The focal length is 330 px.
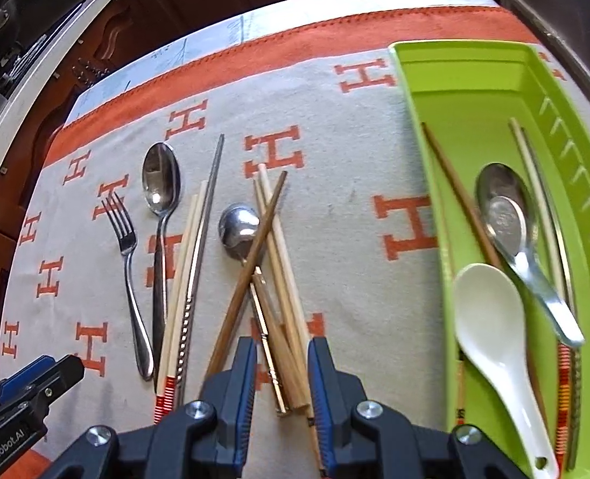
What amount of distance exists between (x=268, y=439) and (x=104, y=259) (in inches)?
8.16

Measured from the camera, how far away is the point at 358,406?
7.9 cm

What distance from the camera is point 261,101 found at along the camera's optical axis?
0.28 metres

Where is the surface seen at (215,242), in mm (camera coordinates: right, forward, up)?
(-56, 228, -2)

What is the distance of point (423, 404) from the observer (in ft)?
0.48

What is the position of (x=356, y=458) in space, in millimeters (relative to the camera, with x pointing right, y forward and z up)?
(15, 65, -52)

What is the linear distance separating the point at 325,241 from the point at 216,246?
0.08 metres

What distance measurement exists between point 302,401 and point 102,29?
886mm

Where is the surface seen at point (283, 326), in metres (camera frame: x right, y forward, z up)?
(-0.006, 0.185, -0.050)

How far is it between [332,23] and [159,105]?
8.44 inches

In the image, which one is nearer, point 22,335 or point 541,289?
point 541,289

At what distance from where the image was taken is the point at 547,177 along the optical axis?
172mm

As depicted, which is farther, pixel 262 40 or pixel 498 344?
pixel 262 40

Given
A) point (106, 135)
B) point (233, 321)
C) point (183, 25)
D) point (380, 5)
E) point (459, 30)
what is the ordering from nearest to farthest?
point (233, 321), point (459, 30), point (380, 5), point (106, 135), point (183, 25)

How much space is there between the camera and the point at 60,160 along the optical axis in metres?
0.37

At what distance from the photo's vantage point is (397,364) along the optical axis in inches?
6.36

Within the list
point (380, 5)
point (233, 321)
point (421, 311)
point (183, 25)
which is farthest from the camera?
point (183, 25)

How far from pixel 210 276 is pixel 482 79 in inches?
10.08

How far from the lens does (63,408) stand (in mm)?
209

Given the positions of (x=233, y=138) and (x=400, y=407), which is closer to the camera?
(x=400, y=407)

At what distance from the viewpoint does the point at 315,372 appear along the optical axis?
0.325 feet

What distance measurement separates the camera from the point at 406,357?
162mm

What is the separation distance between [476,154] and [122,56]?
0.85 metres
